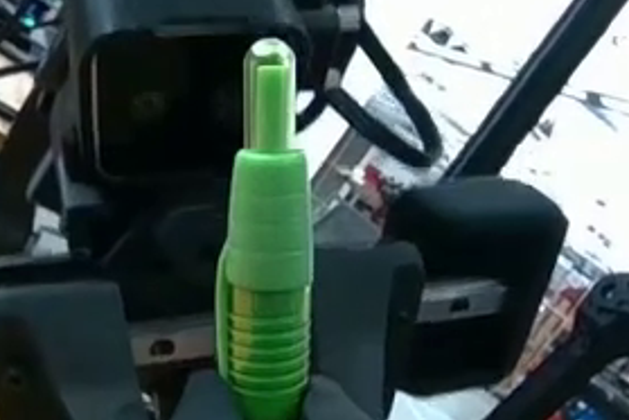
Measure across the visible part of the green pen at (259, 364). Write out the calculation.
Physical size ≈ 1.2 cm
Endpoints: (217, 364), (309, 364)
Size in pixels = 309 - 217 = 92 px
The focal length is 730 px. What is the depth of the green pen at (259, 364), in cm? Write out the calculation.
Distance from the camera = focal length · physical size / size in pixels = 730 · 1.2 / 92 = 9.5 cm
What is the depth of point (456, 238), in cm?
18.6
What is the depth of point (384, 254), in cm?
17.4
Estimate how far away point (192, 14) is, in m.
0.15
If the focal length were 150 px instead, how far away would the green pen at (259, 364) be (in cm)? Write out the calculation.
Distance from the camera = focal length · physical size / size in pixels = 150 · 1.2 / 92 = 2.0 cm
